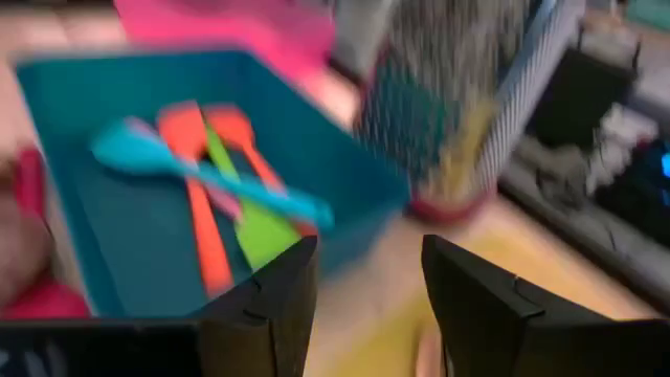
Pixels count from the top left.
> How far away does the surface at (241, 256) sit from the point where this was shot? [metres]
Roughly 0.235 m.
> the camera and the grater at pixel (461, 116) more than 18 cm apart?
Yes.
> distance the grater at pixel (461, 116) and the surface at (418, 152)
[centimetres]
Roughly 4.6 cm.
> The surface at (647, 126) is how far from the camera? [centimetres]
Roughly 203.7 cm.
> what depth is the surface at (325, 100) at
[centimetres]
Roughly 44.1 cm.
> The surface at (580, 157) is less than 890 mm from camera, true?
No.
